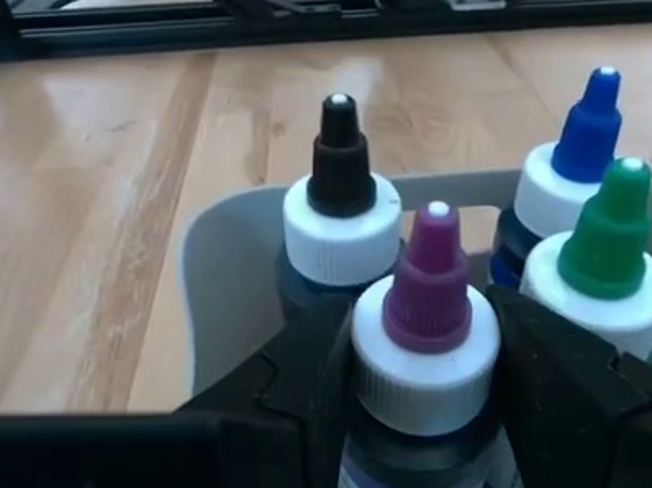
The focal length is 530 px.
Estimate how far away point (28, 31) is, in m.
0.415
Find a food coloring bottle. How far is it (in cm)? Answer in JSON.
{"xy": [425, 329], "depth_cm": 8.1}
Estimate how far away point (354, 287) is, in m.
0.113
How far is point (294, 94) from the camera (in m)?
0.334
